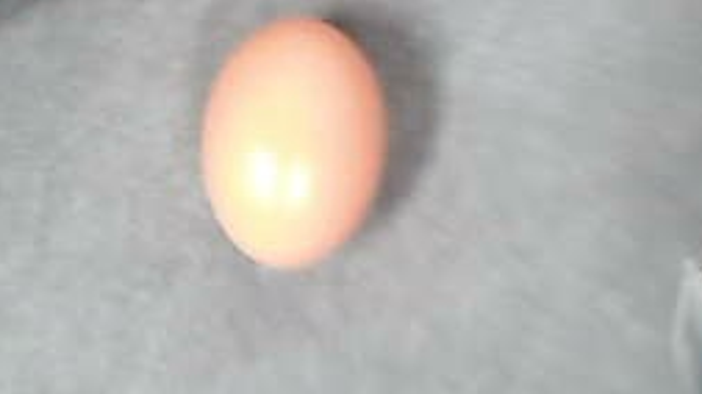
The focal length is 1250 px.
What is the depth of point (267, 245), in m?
0.29
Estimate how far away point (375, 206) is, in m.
0.31
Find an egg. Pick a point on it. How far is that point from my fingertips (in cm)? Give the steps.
Where the fingertips would meet: at (276, 301), depth ≈ 13.4 cm
Egg: at (295, 137), depth ≈ 28.1 cm
Forward = object depth − fingertip depth = 28.1 − 13.4 = 14.7 cm
Right of the fingertips ≈ 0.4 cm
Down from the fingertips ≈ -0.8 cm
Distance = √(forward² + right² + down²) = √(14.7² + 0.4² + (-0.8)²) = 14.7 cm
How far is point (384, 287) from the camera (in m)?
0.30
